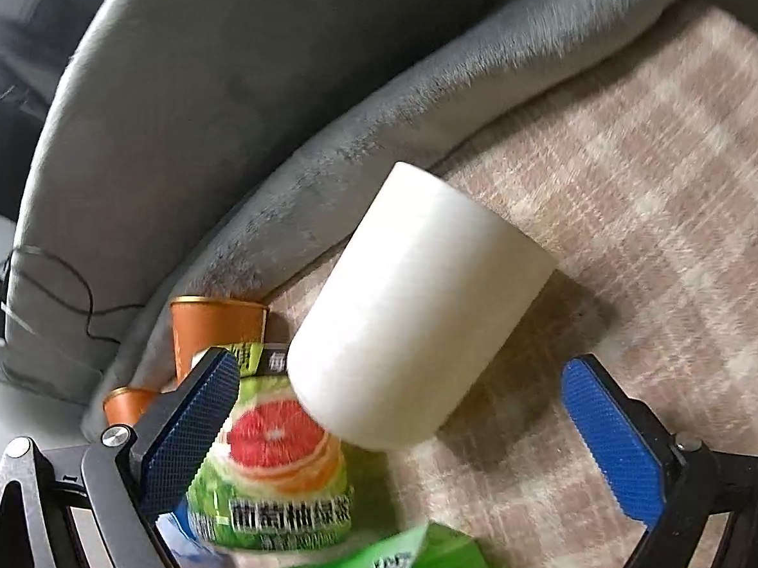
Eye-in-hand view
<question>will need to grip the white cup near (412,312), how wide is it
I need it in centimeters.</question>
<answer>6.6</answer>
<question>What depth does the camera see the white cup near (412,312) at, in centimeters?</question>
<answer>12.2</answer>
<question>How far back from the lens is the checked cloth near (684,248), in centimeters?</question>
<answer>12.7</answer>
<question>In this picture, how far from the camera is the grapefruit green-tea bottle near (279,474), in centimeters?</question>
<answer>13.7</answer>
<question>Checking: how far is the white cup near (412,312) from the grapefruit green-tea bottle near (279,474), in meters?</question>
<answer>0.091</answer>
